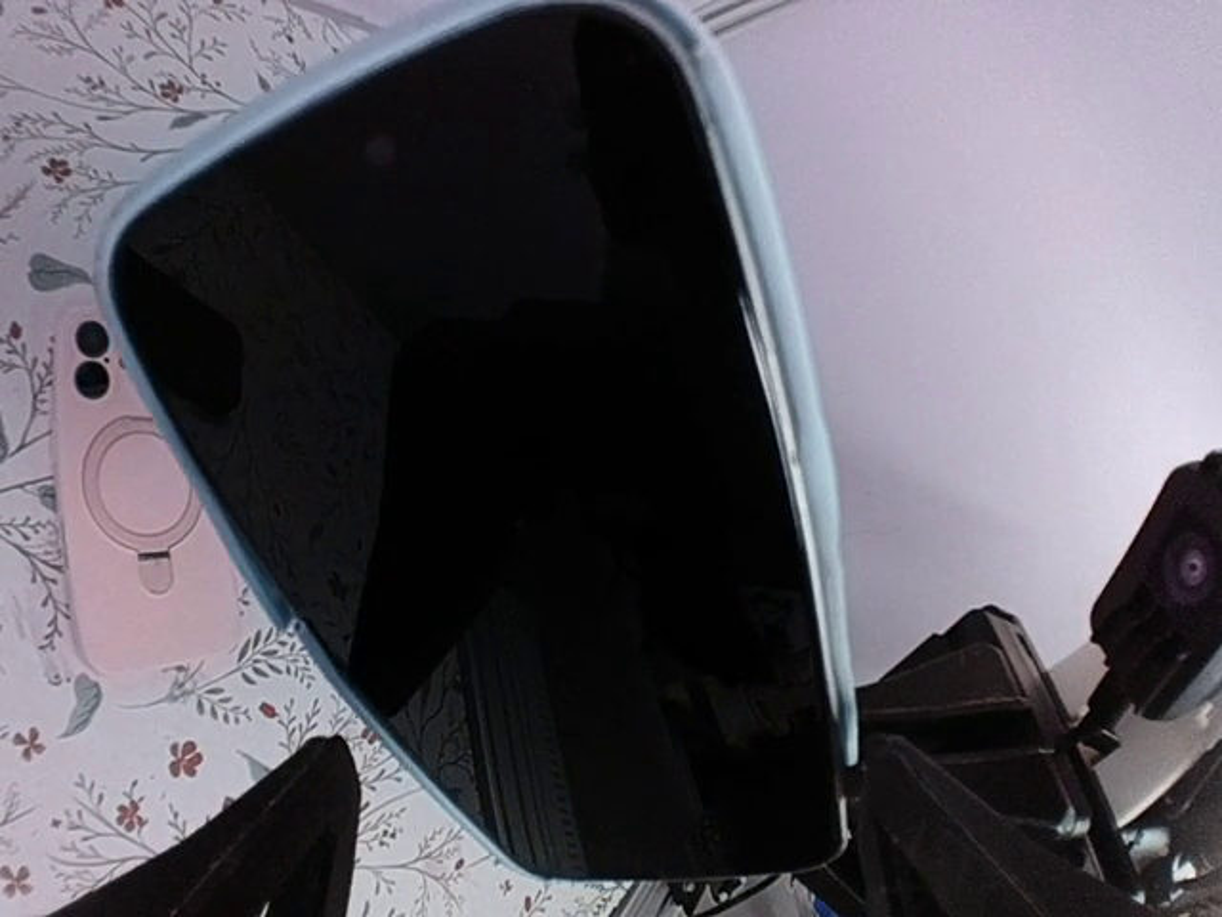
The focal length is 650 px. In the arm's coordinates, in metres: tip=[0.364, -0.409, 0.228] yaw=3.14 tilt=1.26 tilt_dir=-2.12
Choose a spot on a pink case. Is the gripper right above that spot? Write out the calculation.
Pink case: pixel (149, 572)
Going straight down, the gripper lands at: (607, 779)
Gap right in the picture ≈ -0.008 m
Gap up in the picture ≈ 0.061 m
Picture right, in the arm's axes = (cos(yaw), sin(yaw)) = (cos(3.14), sin(3.14)) = (-1.000, 0.002)
Picture up, in the arm's axes = (-sin(yaw), cos(yaw)) = (-0.002, -1.000)
Move = gap right × picture right + gap up × picture up = -0.008 × (-1.000, 0.002) + 0.061 × (-0.002, -1.000) = (0.008, -0.061) m
Target = tip + move = (0.364, -0.409) + (0.008, -0.061) = (0.372, -0.470) m
Length of the move = √(0.008² + (-0.061)²) = 0.062 m
Lined up (within 0.02 m)? 0.062 ≥ 0.02, so no
